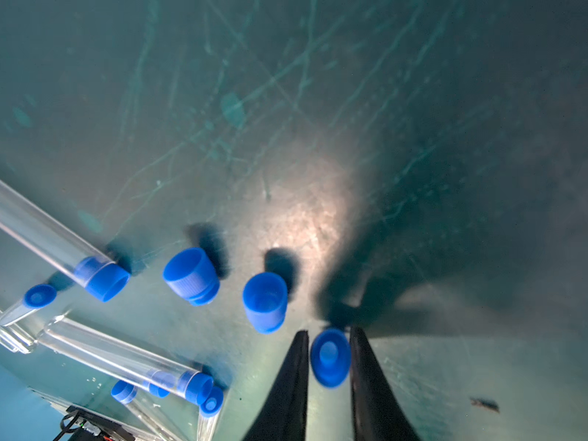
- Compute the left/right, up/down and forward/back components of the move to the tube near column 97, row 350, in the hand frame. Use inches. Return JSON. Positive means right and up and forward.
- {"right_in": -7.0, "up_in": -3.6, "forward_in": 2.4}
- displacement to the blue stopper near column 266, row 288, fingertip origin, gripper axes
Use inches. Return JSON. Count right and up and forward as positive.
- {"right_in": -0.8, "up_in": 1.0, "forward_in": 0.1}
